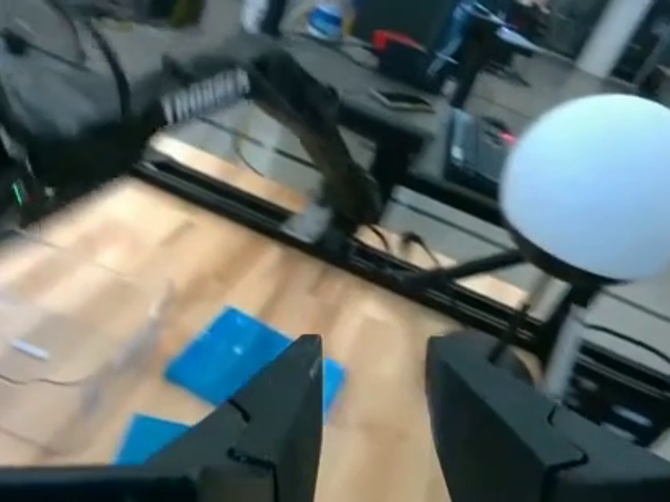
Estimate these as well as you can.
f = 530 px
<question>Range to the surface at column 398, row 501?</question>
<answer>22.2 inches</answer>
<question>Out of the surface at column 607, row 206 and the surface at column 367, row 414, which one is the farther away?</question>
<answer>the surface at column 367, row 414</answer>
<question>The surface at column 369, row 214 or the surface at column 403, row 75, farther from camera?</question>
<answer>the surface at column 403, row 75</answer>
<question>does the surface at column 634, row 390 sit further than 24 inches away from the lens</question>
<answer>yes</answer>
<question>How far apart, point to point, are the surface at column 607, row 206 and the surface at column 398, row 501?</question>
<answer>15.1 inches</answer>
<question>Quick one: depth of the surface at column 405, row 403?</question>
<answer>27.1 inches</answer>
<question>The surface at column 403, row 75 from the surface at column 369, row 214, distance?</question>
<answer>31.2 inches</answer>
